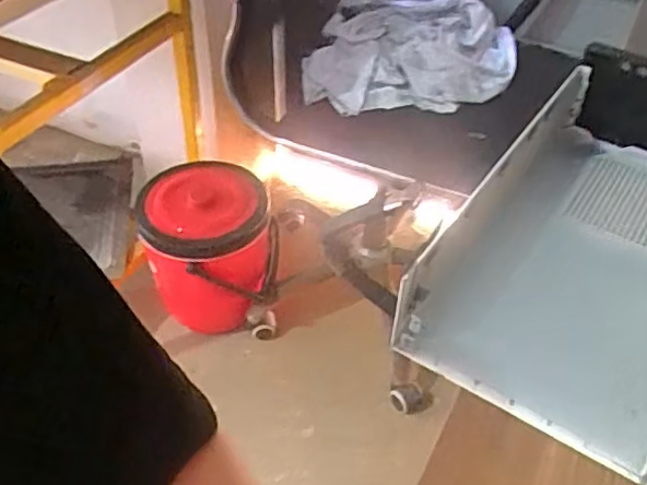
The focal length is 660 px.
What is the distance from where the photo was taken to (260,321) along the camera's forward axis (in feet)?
4.137

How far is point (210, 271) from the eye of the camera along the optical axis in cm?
112.3

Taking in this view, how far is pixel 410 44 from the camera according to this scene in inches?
43.29

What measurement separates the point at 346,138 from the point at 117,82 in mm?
564

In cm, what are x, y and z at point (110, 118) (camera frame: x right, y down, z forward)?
(-49.0, -28.6, 152.8)

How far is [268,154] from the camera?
1.425 metres

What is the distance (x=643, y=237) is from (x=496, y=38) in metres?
0.830

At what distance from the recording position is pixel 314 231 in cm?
136.8

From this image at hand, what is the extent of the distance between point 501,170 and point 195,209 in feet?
2.400

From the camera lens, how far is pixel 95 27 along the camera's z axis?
1234 mm

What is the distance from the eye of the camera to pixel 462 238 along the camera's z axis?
1.552ft

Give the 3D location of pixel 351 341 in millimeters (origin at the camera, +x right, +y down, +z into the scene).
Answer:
(53, 189, 1269)

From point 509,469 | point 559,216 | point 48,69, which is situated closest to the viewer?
point 509,469

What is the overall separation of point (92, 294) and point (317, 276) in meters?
0.965

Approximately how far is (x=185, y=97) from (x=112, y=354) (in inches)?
39.58

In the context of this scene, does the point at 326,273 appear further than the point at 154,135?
No

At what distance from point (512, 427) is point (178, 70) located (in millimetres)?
950

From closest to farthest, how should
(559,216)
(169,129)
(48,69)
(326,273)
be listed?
(559,216)
(48,69)
(326,273)
(169,129)

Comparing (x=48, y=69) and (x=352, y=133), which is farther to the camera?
(x=352, y=133)

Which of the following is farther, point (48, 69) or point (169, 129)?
point (169, 129)

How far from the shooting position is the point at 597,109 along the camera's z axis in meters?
0.615

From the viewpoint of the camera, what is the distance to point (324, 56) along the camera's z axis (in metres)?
1.070

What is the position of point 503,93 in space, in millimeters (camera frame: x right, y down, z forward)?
(313, -260, 1156)
